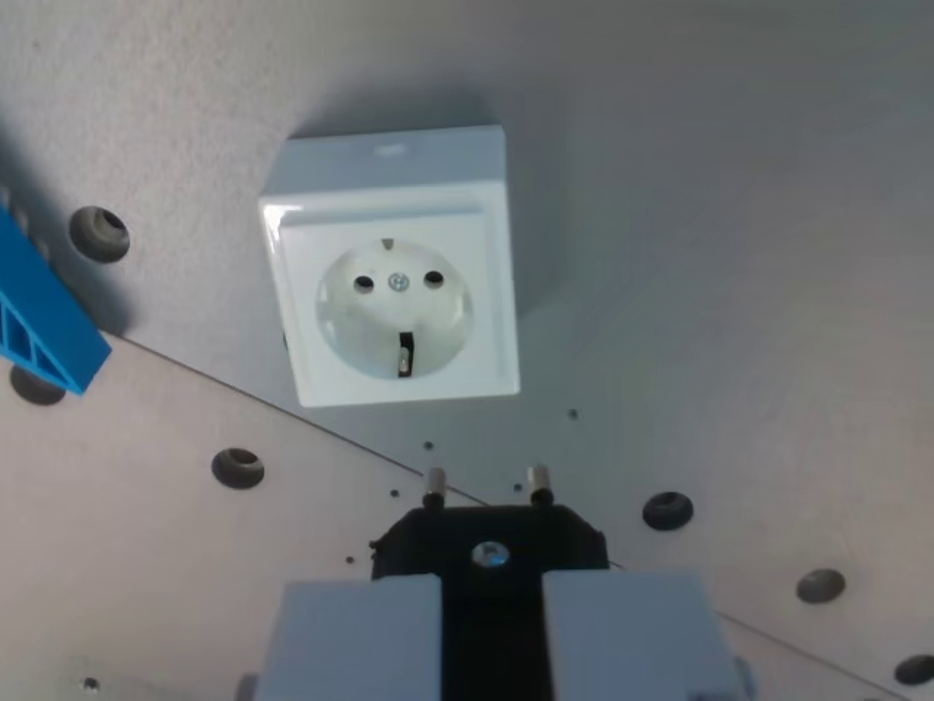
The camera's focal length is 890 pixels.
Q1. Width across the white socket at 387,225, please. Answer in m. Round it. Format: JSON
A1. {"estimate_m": 0.06}

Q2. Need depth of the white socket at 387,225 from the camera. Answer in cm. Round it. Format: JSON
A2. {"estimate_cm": 22}

